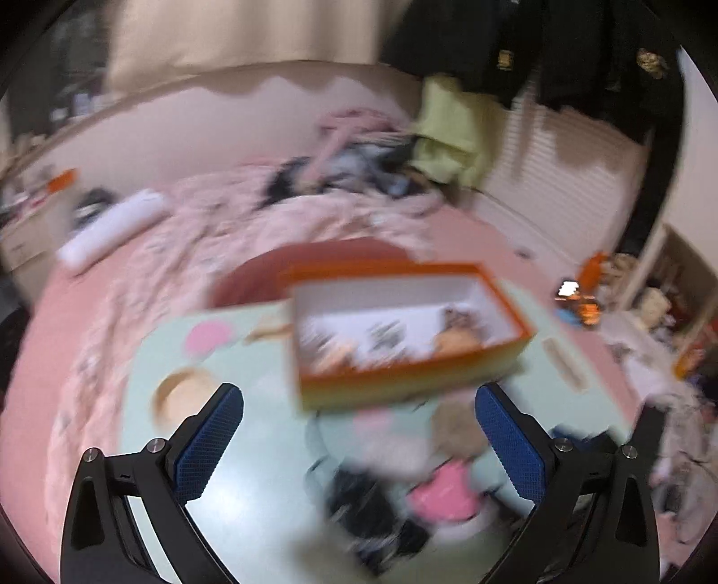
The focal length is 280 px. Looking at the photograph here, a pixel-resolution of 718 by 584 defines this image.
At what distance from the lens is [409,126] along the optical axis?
49.22 inches

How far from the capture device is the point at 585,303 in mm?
593

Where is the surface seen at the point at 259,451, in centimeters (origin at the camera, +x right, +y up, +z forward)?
(-8.4, -12.3, 20.0)

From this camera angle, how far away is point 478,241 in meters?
0.881

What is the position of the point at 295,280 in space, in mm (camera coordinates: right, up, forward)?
(-66, 26, 284)

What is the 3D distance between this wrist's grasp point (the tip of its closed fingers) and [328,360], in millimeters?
117

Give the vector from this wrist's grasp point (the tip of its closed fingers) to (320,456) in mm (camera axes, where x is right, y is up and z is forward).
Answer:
(-32, -91, 75)

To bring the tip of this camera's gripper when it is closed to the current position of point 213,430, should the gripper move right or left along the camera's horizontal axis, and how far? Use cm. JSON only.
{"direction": "left", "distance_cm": 5.1}

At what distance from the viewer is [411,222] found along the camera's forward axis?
2.299ft

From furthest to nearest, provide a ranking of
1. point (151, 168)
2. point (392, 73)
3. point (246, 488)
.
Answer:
point (392, 73) → point (151, 168) → point (246, 488)

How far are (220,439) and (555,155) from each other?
103.1cm

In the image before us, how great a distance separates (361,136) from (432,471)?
1.133 m

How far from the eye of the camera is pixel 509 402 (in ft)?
0.277

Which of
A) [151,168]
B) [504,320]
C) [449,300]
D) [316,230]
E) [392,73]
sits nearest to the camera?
[504,320]

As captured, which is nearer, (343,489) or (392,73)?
(343,489)

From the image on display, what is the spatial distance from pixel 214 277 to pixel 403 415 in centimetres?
48.6

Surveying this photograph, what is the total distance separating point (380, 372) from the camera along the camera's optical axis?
20.3cm

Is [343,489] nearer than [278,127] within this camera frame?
Yes

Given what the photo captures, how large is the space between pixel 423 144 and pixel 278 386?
1.135 metres

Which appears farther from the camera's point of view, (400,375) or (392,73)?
(392,73)

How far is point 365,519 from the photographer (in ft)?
0.517

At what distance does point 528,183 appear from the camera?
777mm

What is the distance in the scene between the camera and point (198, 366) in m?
0.252

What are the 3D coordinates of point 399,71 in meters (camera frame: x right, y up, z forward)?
(0.205, 1.202, 1.032)

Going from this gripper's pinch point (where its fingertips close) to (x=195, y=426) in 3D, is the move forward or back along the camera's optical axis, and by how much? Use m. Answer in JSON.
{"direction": "back", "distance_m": 0.057}

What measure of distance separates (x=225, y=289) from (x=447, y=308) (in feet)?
0.964

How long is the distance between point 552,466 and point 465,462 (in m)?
0.184
